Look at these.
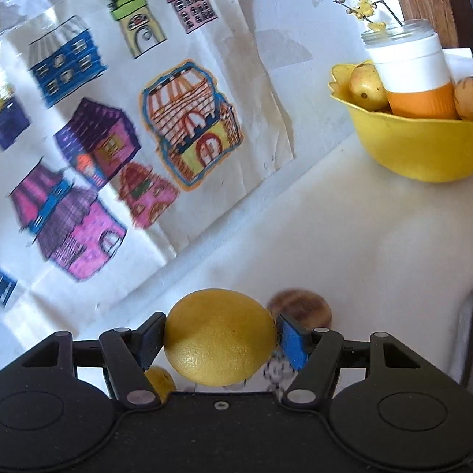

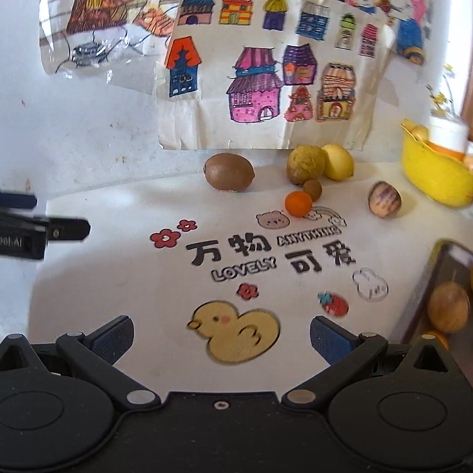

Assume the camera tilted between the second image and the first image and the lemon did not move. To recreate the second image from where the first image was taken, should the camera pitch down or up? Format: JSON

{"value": "down"}

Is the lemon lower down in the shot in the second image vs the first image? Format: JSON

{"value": "no"}

